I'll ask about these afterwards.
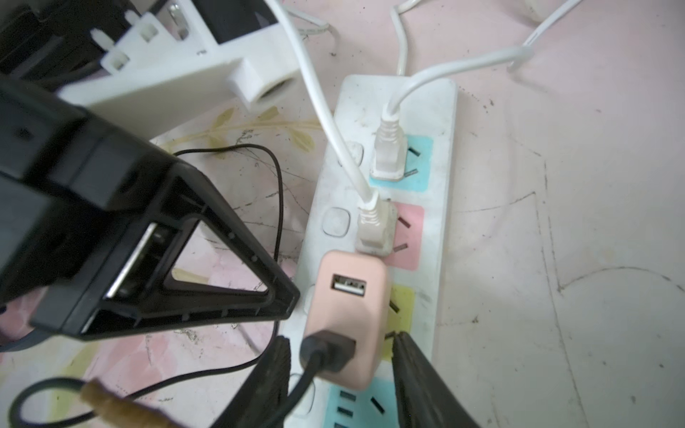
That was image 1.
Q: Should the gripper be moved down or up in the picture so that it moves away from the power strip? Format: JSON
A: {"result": "down"}
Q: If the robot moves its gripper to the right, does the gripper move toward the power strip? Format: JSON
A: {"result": true}
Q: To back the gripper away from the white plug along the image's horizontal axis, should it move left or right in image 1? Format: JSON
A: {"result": "left"}
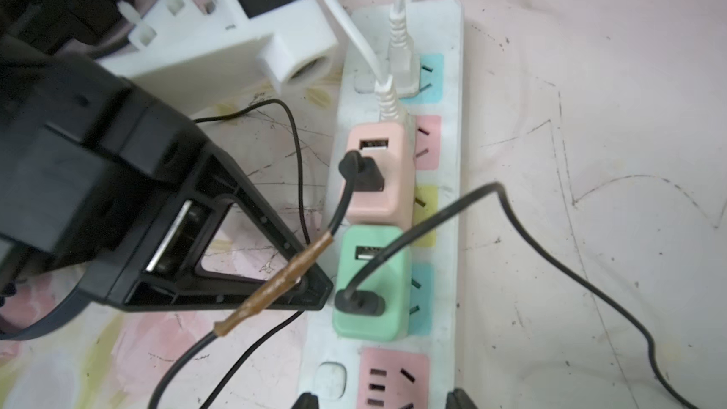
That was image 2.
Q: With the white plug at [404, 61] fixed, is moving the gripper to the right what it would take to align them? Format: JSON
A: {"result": true}
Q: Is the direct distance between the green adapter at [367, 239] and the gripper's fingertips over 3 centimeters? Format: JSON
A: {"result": true}
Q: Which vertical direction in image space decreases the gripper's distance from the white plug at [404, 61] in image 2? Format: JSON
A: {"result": "up"}
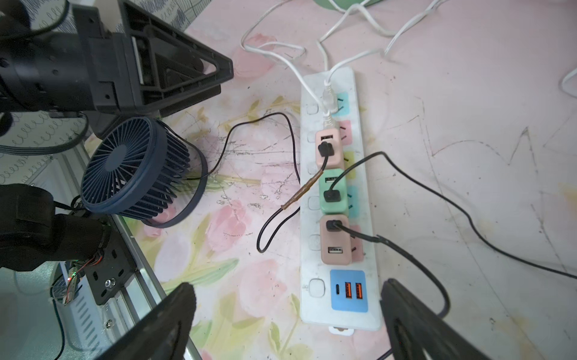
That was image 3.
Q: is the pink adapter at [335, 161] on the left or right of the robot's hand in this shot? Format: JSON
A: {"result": "right"}
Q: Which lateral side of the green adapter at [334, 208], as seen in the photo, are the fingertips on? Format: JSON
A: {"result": "left"}
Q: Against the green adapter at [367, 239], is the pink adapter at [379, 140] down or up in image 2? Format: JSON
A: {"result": "up"}
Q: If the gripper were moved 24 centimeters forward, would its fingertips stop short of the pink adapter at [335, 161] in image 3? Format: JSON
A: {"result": false}
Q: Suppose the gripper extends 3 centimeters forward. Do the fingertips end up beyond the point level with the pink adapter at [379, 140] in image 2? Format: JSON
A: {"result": false}
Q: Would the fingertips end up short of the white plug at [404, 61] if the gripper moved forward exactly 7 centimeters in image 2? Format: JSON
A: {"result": true}
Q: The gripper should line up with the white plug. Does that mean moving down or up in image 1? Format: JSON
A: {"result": "up"}
